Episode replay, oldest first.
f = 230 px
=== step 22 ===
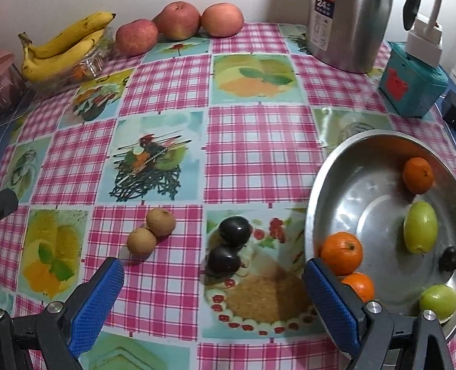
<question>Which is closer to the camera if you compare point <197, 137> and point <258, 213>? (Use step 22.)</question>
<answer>Point <258, 213></answer>
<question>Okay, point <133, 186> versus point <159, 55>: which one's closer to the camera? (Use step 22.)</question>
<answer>Point <133, 186></answer>
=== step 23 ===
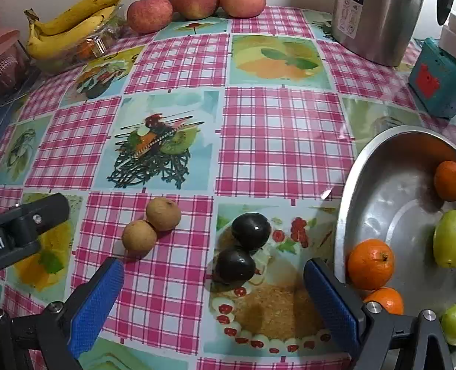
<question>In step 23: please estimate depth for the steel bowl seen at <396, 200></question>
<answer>162 mm</answer>
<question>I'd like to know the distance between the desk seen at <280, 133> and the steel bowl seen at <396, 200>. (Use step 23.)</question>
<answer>123 mm</answer>
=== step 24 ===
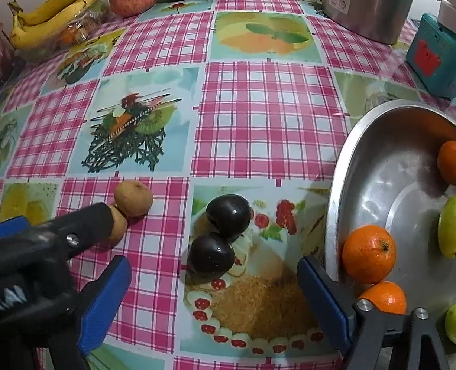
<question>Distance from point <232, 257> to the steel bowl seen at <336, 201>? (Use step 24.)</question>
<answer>66 mm</answer>
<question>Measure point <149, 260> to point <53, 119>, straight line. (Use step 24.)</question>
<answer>206 mm</answer>
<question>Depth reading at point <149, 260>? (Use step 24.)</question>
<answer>140 mm</answer>
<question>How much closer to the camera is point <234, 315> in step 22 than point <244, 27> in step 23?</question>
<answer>119 mm</answer>
